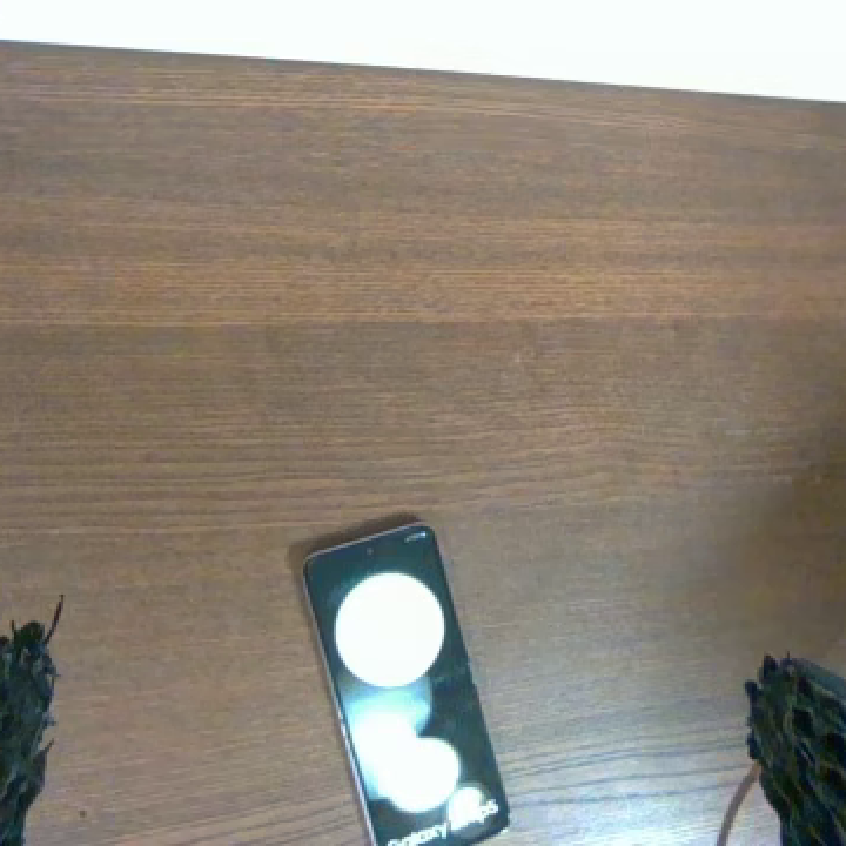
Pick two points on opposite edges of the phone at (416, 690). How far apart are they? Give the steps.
Actual size ≈ 7.0 cm
Opposite edges: (339, 711), (470, 676)
Size in the image = √((470 - 339)² + (711 - 676)²) = 136 px
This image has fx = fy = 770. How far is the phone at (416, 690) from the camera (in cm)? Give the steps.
Depth = focal length × actual size / size in the image = 770 × 7.0 / 136 = 39.6 cm
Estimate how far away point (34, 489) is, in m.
0.361
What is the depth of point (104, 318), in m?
0.378
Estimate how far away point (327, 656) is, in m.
0.382
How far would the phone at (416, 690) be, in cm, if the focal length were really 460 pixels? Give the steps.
Depth = focal length × actual size / size in the image = 460 × 7.0 / 136 = 23.7 cm
